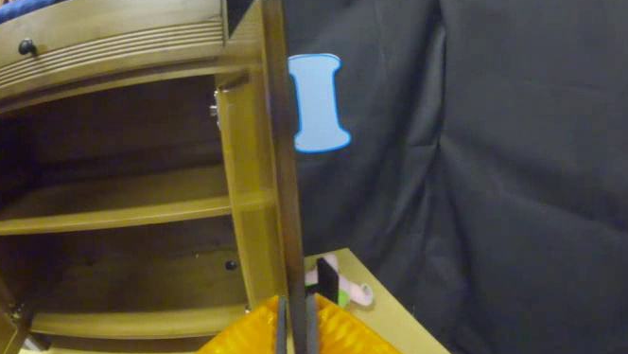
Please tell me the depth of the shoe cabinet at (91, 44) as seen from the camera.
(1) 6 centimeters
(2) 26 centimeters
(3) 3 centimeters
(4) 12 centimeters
2
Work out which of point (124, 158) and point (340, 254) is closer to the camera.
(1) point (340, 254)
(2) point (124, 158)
2
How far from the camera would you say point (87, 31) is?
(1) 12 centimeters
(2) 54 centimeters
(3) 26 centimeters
3
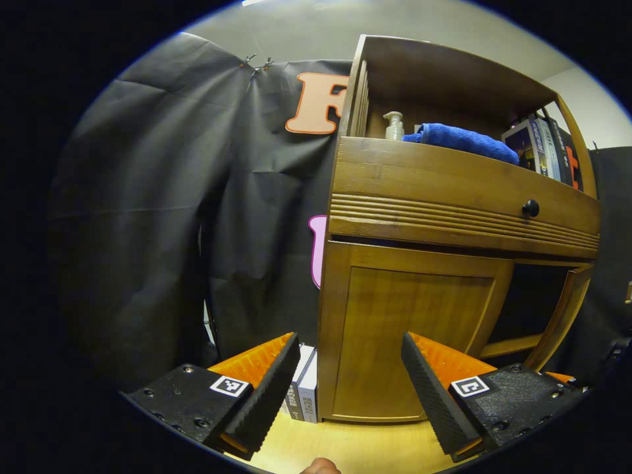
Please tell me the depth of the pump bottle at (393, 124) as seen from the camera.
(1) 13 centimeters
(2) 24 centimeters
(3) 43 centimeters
3
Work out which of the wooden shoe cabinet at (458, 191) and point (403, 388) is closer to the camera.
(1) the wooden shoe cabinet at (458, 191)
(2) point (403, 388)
1
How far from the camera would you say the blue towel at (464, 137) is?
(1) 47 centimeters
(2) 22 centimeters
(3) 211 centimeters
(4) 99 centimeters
2
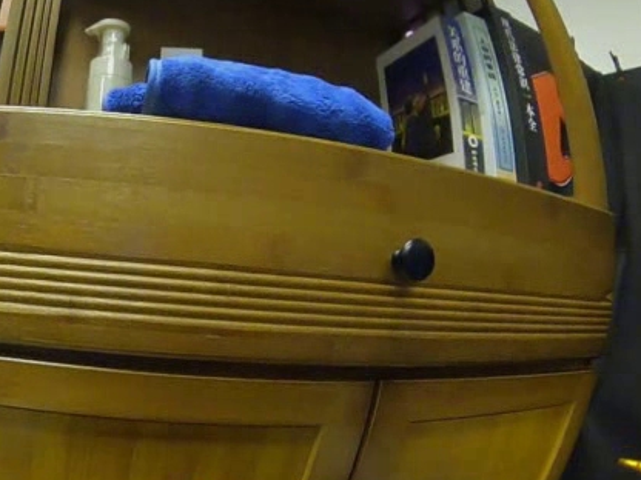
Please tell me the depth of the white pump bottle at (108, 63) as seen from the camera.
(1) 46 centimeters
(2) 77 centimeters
1
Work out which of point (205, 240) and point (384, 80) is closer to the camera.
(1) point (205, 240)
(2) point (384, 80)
1
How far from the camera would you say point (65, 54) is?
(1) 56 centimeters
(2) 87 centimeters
1
